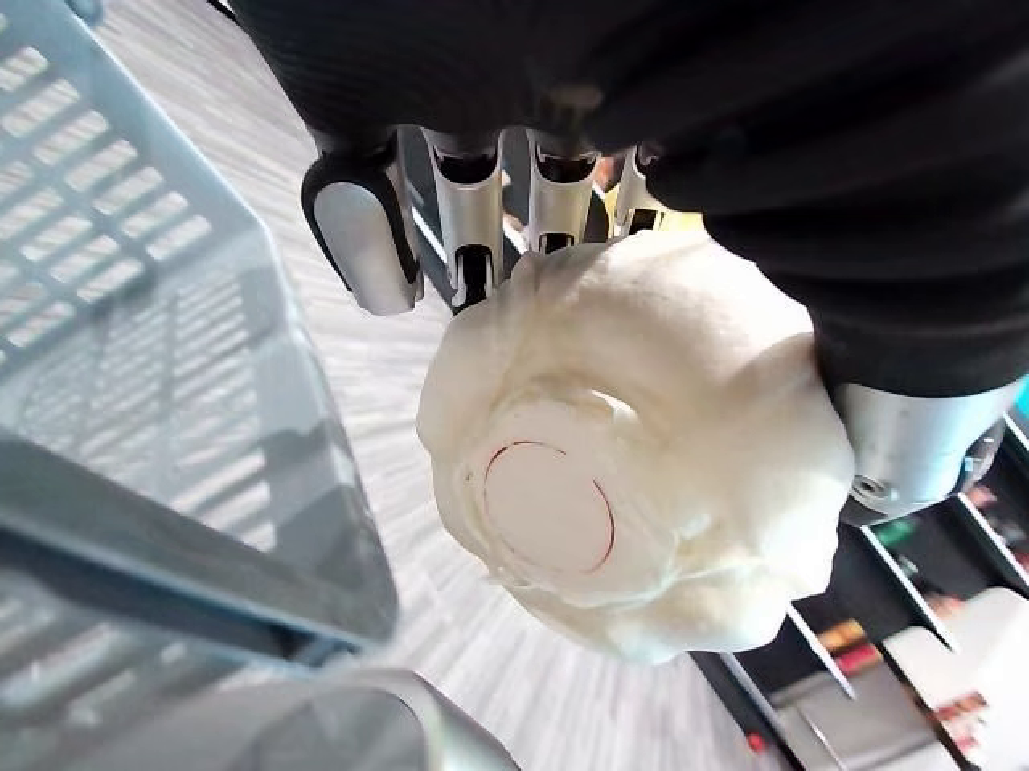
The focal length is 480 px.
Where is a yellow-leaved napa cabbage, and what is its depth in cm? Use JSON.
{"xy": [642, 466], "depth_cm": 8.8}
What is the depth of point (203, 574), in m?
0.12
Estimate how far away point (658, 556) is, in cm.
9.0
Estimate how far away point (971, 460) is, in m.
0.09
